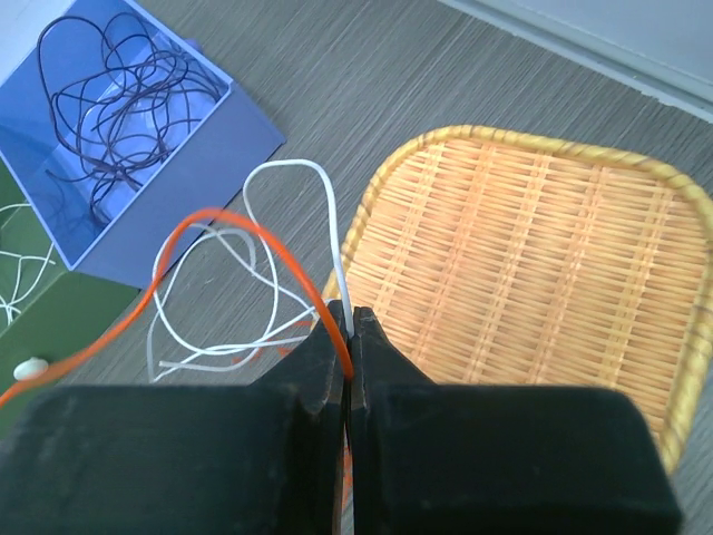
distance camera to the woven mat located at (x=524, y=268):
0.254m
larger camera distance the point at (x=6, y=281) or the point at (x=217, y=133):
The point at (x=6, y=281)
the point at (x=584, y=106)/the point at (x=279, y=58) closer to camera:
The point at (x=584, y=106)
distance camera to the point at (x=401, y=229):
0.278m
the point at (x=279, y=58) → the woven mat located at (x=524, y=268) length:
0.274m
